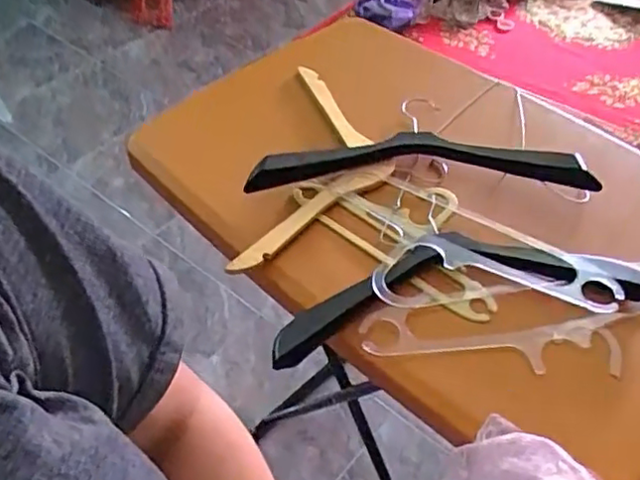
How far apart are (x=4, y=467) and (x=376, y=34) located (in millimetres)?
1282

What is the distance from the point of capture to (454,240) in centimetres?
70.3

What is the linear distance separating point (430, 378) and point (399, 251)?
5.79 inches

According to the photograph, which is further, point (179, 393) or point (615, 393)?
point (615, 393)

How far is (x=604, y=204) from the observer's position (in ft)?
2.518

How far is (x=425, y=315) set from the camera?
2.231 ft

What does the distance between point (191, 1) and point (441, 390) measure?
2.272 metres

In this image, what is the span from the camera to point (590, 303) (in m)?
0.646

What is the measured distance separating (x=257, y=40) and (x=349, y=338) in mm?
1919

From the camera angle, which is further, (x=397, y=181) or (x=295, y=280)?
(x=397, y=181)

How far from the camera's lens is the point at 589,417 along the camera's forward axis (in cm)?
61.1

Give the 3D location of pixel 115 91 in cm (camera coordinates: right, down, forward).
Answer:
(-69.7, -50.7, 221.7)

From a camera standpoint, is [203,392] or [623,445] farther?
[623,445]

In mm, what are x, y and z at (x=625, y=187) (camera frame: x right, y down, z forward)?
(388, -66, 785)

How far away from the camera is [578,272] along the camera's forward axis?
2.176 ft

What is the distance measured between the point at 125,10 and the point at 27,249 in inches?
96.74

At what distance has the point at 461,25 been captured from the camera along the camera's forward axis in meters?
2.416

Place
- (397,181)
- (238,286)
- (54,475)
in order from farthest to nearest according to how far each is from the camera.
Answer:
(238,286)
(397,181)
(54,475)

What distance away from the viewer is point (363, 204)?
781mm

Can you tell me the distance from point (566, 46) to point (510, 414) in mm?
2405

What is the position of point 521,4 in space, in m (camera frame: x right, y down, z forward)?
(0.828, -0.969, 2.564)

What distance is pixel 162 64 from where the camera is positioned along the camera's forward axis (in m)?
2.259

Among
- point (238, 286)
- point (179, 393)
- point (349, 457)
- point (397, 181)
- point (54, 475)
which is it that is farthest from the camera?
point (238, 286)
